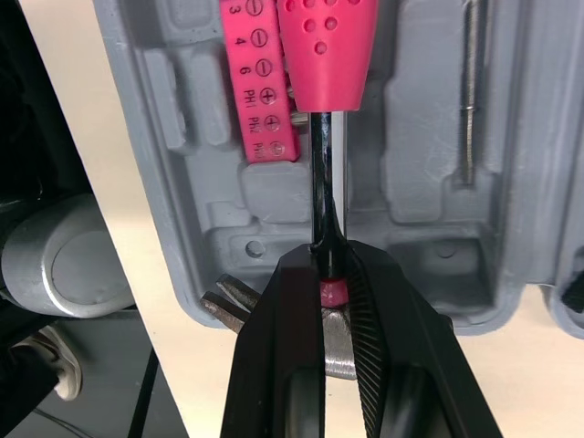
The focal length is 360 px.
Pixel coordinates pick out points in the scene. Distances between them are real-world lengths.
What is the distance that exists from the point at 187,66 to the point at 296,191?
52 mm

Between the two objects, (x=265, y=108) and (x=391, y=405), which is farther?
(x=265, y=108)

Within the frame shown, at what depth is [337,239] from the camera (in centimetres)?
9.9

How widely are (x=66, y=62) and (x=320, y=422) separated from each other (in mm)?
147

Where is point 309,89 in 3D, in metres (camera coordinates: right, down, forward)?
(0.003, -0.031, 0.085)

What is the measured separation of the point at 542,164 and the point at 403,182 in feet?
0.12

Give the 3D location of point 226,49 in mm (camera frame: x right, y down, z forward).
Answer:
(-22, -53, 112)

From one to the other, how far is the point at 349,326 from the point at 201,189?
7.3 cm

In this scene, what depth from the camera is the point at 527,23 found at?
9.1 centimetres

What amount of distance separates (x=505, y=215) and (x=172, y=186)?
0.11 metres

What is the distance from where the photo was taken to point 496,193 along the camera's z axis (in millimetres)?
112

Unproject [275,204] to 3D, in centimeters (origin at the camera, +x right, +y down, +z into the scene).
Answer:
(-0.7, -0.5, 12.4)

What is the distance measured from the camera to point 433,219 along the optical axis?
0.398 feet

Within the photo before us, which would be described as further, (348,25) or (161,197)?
(161,197)

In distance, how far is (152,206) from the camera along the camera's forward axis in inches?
4.97

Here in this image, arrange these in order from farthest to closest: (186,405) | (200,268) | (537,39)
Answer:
(186,405) → (200,268) → (537,39)

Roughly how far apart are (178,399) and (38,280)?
13.2 cm

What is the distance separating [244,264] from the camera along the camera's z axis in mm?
147

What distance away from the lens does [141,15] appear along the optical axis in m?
0.11

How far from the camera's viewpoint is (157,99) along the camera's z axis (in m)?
0.12

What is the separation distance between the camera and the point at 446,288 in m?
0.13

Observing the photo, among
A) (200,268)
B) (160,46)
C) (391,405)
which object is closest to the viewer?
(391,405)

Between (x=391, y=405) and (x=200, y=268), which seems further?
(x=200, y=268)
